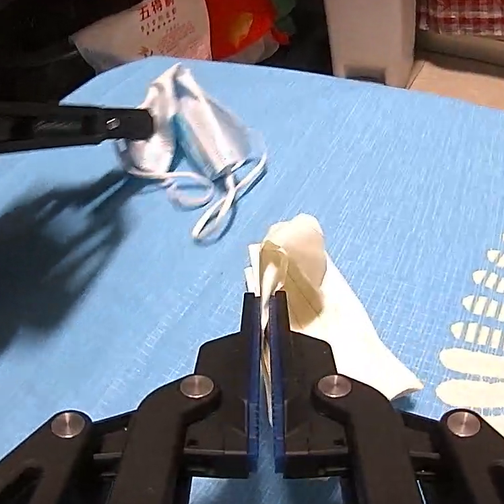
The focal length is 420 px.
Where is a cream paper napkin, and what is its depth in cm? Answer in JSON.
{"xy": [291, 261], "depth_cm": 13.3}
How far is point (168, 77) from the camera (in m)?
0.245
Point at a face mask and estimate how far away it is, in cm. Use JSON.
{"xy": [194, 124], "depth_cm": 23.8}
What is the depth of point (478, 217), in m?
0.187
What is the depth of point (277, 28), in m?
0.833
